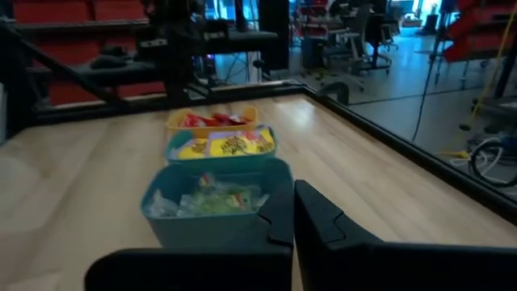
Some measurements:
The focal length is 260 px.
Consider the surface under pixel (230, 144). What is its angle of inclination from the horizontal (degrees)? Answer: 13
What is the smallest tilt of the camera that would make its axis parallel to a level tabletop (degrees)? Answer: 28
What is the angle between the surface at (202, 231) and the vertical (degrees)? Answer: 3
